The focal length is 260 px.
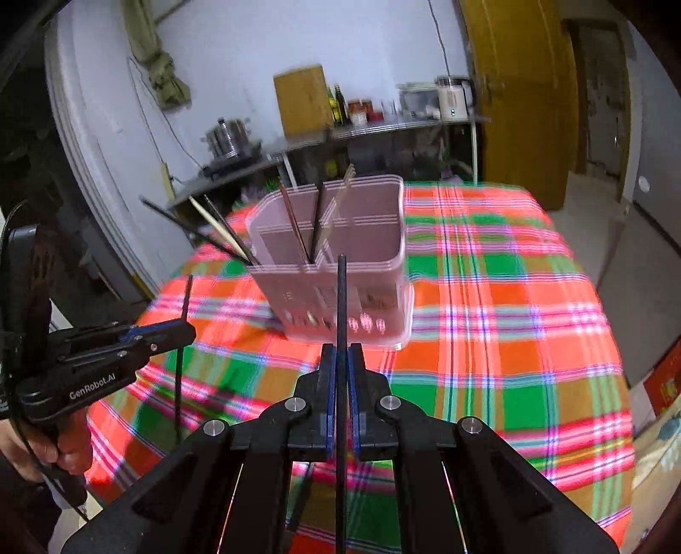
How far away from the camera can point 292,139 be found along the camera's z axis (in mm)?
1329

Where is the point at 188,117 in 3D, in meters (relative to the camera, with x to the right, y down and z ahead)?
(-1.026, -1.149, 1.297)

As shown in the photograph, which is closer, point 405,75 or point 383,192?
point 383,192

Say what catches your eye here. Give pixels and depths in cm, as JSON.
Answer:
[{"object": "pink utensil basket", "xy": [362, 255], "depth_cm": 24.6}, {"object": "kitchen shelf", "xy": [383, 127], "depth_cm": 111.5}]

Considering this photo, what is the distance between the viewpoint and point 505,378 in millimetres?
200

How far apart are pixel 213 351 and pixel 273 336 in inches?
3.57

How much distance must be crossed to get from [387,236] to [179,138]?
1900mm

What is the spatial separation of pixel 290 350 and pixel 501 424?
0.235 meters

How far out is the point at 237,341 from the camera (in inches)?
12.54

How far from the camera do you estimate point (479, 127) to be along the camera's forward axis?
114.4cm

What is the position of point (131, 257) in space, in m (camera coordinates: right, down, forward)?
(-1.114, -0.156, 1.083)

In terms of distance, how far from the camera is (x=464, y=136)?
1.253 m

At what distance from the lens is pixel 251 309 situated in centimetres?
35.6

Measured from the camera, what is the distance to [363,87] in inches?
50.34

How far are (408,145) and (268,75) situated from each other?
3.330ft

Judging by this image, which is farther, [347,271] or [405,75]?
[405,75]

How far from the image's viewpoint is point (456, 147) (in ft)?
4.572
